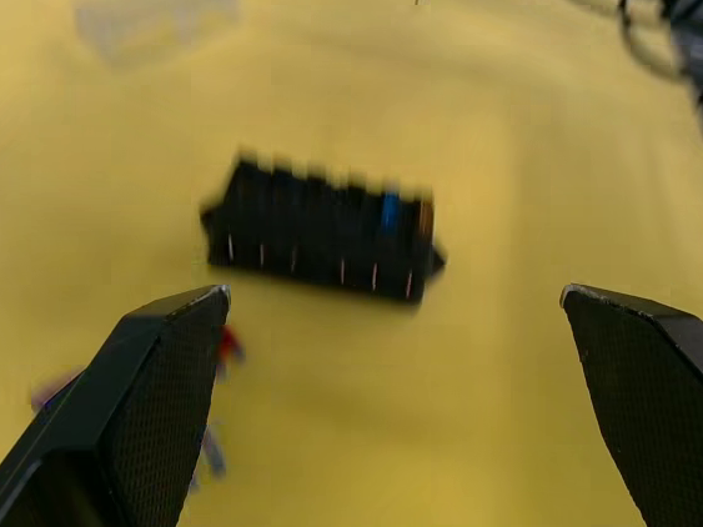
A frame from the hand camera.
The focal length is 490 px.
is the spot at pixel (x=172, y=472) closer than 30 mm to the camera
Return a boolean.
False
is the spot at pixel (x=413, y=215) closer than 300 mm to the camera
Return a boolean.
True
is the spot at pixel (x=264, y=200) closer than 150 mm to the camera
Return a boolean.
False
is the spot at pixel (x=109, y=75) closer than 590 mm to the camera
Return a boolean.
True
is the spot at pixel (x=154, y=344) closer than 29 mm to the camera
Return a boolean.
False
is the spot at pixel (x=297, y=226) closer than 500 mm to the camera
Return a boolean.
True
